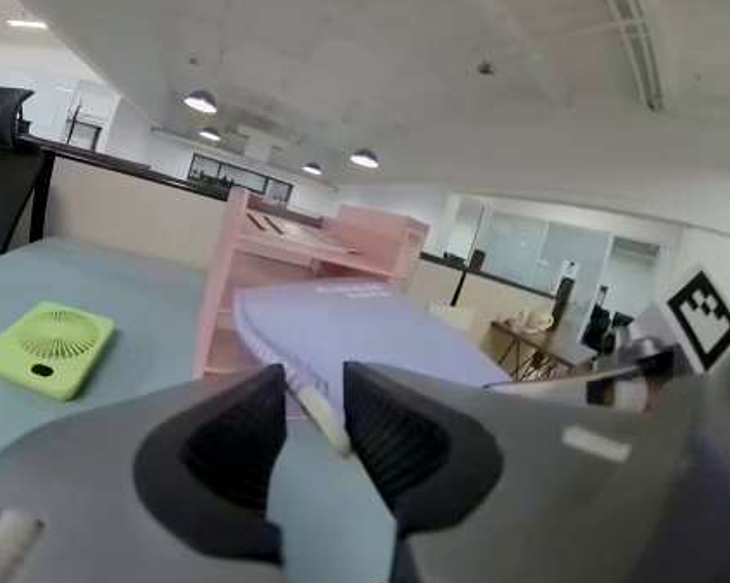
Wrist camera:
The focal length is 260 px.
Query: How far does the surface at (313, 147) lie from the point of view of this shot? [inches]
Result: 236.9 in
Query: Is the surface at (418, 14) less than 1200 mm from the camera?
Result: no
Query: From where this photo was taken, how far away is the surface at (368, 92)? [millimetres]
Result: 3759 mm
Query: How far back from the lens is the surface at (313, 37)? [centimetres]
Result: 250.8 cm
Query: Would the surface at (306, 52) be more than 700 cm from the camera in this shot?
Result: no
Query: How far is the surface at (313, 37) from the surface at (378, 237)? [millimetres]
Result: 4038 mm
